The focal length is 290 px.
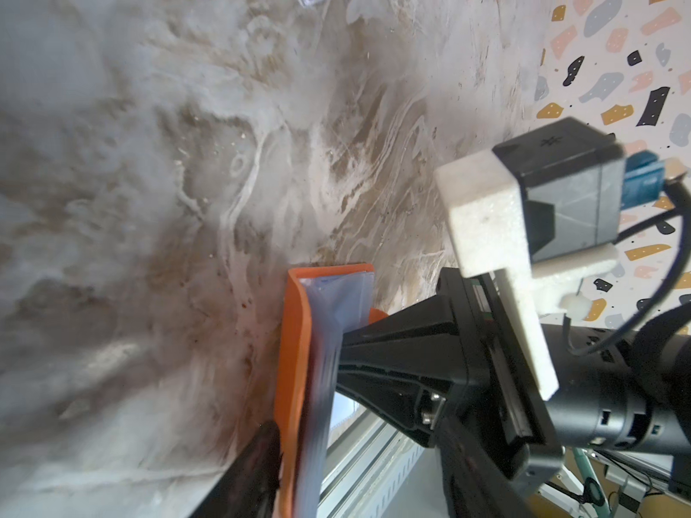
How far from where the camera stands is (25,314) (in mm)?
81

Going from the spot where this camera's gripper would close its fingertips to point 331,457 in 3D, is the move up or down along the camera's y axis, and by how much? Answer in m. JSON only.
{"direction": "down", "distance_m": 0.081}

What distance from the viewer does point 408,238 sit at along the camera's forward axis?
23.6 centimetres

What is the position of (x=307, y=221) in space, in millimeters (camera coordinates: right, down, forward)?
(-19, -17, 150)

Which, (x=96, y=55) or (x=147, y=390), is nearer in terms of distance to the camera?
(x=96, y=55)

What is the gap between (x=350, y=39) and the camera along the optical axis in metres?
0.151

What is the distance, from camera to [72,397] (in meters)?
0.090

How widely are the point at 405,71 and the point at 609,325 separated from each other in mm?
640

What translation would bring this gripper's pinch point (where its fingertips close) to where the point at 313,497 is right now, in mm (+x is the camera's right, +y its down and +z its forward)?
(-16, 31, 18)

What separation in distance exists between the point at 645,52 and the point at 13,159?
73.4 cm

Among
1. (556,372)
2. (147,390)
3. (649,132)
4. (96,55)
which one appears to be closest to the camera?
(96,55)

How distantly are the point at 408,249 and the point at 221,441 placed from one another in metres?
0.174

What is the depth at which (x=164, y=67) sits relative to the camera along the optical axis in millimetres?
95

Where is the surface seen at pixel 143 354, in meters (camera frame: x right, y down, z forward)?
(-0.069, 0.031, 0.103)

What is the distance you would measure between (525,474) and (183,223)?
0.148 meters

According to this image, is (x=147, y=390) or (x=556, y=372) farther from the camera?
(x=556, y=372)

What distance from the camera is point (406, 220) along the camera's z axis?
0.746 ft

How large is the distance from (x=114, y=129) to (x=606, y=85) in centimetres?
69.5

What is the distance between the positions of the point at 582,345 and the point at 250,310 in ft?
0.529

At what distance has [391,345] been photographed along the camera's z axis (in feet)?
0.452

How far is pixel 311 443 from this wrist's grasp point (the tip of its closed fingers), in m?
0.023

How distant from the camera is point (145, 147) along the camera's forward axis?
0.310 feet

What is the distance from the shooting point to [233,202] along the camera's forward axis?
11.8 cm

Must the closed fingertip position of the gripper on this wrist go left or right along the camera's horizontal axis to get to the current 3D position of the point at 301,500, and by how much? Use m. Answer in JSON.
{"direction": "left", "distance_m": 0.020}

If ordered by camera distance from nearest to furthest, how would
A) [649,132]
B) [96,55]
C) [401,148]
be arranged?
[96,55]
[401,148]
[649,132]

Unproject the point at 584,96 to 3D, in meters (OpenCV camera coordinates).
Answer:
(0.426, -0.269, 0.506)

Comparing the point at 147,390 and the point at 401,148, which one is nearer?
the point at 147,390
